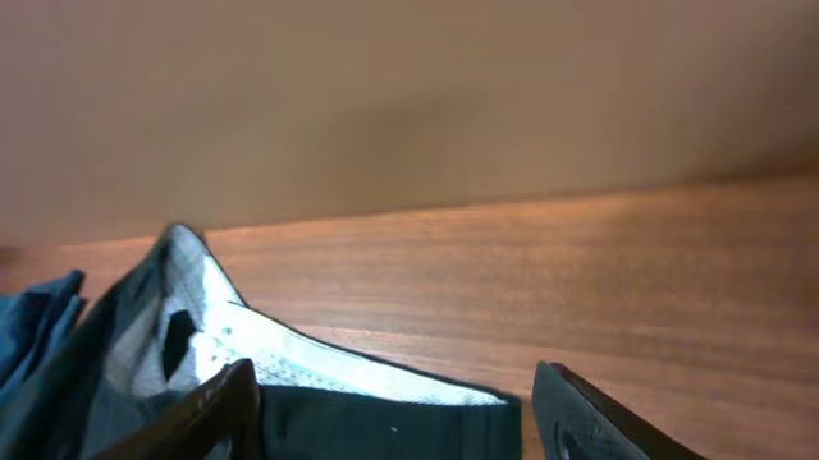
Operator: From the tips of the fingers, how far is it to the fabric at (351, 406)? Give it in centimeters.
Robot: 18.2 cm
